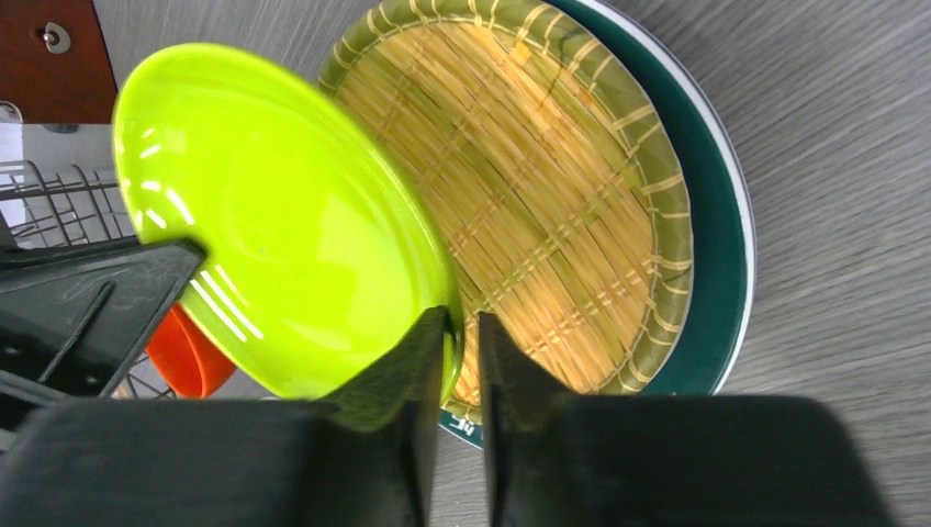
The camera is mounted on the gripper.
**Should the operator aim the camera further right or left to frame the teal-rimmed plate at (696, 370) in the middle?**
Right

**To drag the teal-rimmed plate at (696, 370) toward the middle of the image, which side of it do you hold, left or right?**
Left

